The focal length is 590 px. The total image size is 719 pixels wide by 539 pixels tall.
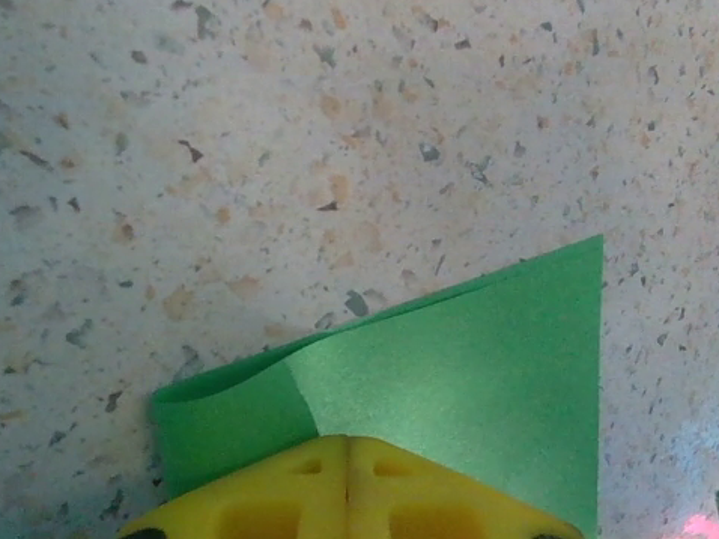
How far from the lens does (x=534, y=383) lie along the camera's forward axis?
4.73 inches

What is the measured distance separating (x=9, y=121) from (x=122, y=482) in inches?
1.80

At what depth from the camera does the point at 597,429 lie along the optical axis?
0.139m

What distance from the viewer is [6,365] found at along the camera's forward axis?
0.064 metres

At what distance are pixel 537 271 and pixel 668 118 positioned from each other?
0.168 ft

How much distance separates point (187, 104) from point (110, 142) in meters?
0.010

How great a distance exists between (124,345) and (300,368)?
1.01 inches

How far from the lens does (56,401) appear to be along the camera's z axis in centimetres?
6.7

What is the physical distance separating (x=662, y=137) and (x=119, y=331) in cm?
12.0

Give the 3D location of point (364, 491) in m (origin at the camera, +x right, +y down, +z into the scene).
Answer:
(0.001, 0.028, 0.073)

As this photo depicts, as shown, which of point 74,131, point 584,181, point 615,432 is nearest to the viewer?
point 74,131

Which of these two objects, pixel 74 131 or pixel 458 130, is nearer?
pixel 74 131

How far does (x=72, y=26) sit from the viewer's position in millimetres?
60

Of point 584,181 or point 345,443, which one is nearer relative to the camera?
point 345,443

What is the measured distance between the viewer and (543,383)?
0.122 metres

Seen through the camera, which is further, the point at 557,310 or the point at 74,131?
the point at 557,310

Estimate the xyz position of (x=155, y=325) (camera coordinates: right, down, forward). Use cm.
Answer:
(-2.6, 0.7, 7.3)

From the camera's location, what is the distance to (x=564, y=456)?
13.3cm

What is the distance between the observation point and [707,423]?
0.579 ft

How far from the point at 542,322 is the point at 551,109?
41 millimetres

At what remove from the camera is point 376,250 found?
91 mm

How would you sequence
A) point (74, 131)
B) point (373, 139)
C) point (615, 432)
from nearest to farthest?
point (74, 131) < point (373, 139) < point (615, 432)

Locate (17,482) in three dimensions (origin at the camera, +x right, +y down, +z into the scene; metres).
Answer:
(-0.040, 0.025, 0.067)
